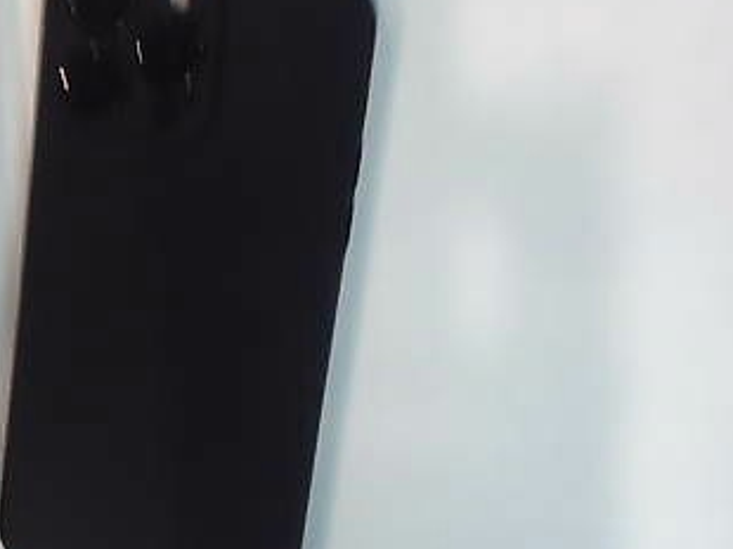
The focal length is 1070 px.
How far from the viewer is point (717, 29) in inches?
9.73

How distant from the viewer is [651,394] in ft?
0.868

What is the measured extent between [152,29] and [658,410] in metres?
0.150

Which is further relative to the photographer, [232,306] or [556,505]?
[556,505]

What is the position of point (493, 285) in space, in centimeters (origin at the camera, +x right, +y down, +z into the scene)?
(3.0, 0.3, 26.3)

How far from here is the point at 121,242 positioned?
24.6 centimetres

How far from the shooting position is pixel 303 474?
0.264 m

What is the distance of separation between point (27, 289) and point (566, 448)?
13.6 centimetres

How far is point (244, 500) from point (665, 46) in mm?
145

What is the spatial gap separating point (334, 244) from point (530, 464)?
7.5 centimetres

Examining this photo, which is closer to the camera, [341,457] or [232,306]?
[232,306]

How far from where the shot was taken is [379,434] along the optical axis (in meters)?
0.273

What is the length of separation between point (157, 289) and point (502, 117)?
9.0 cm

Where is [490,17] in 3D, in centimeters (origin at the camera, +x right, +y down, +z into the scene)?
(2.8, -5.9, 25.0)

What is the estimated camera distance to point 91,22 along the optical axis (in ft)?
0.808

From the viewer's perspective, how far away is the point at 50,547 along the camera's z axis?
270mm

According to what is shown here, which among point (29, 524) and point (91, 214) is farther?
point (29, 524)

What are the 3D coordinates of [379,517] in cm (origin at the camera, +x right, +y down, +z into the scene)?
(0.3, 6.2, 27.7)

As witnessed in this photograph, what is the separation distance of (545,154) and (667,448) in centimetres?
7.7

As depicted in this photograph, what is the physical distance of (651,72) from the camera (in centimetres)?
25.0

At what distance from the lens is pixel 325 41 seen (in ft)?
0.782
